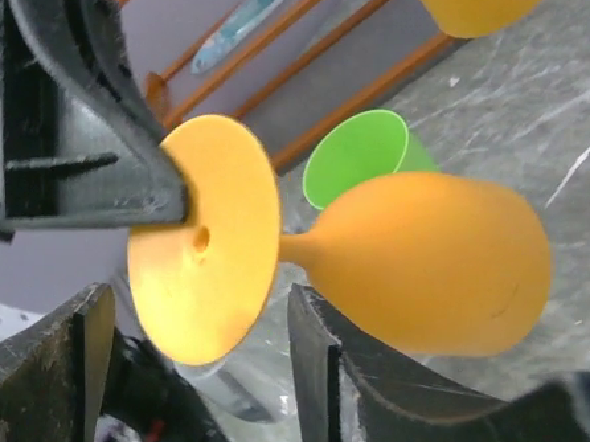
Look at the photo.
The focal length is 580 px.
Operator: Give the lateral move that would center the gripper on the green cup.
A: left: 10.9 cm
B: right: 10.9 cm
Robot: B
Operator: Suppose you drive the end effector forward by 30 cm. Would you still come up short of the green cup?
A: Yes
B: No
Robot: B
